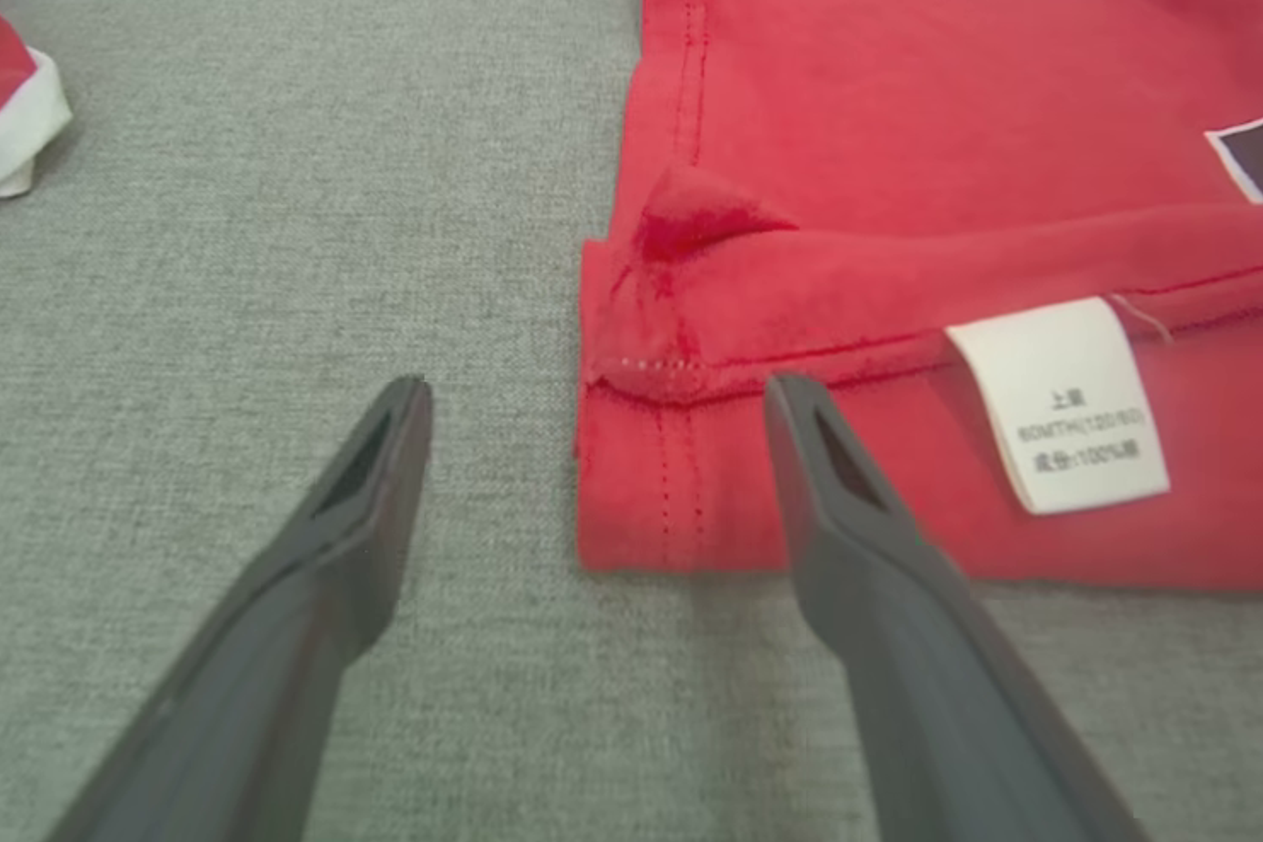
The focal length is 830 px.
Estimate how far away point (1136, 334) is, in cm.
14.0
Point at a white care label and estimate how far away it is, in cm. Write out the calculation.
Pixel: (1054, 369)
Edge pixels: (1029, 311), (1091, 506)
Span in the image = sqrt((1091 - 1029)^2 + (506 - 311)^2) = 205 px
True span: about 3.3 cm
Depth = focal length * true span / span in the image = 830 * 3.3 / 205 = 13.4 cm
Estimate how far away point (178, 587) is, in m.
0.127
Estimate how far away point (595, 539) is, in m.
0.125
